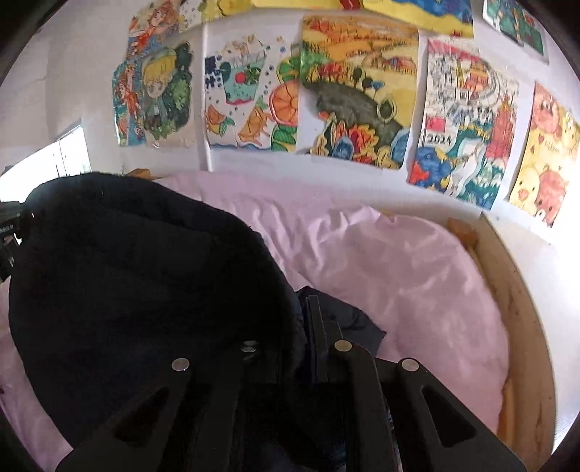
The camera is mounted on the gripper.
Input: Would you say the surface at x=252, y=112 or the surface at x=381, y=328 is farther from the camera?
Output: surface at x=252, y=112
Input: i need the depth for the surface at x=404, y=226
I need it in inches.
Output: 16.0
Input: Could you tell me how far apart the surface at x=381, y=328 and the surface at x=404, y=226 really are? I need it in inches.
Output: 9.1
